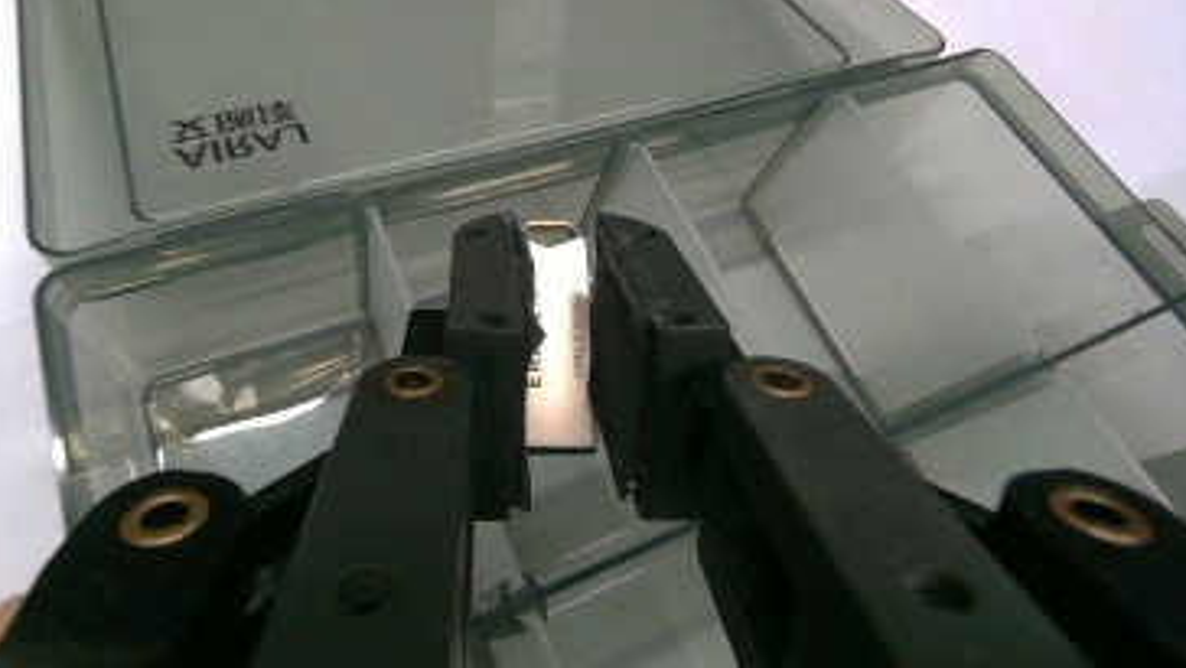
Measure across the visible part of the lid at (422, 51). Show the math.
True span ≈ 25.6 cm
Endpoints: (25, 71), (930, 27)
Apparent span = √((930 - 25)² + (71 - 27)²) = 906 px
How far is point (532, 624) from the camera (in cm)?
8.7
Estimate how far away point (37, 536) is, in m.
0.121
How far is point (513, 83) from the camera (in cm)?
18.3
